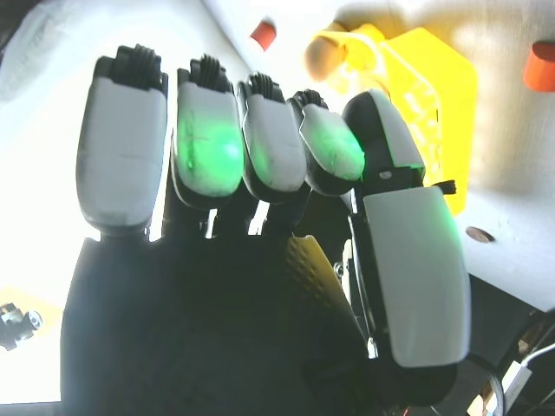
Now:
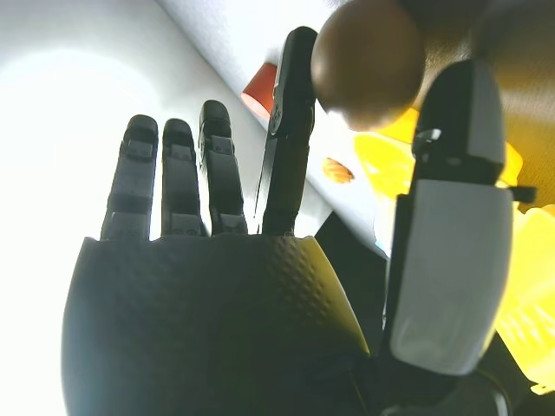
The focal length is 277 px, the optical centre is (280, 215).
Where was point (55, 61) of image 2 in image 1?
[137, 36]
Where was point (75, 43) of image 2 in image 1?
[150, 26]
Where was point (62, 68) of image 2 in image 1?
[141, 40]
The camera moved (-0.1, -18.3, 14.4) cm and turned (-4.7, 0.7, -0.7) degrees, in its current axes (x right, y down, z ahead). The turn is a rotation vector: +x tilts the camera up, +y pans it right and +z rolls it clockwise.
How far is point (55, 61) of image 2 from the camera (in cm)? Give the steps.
Same point in image 1: (137, 36)
Lens distortion: too large to triangulate
Depth by eye ≈ 28.9 cm
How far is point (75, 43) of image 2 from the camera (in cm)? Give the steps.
Same point in image 1: (150, 26)
Lens distortion: too large to triangulate
Depth by eye ≈ 29.3 cm
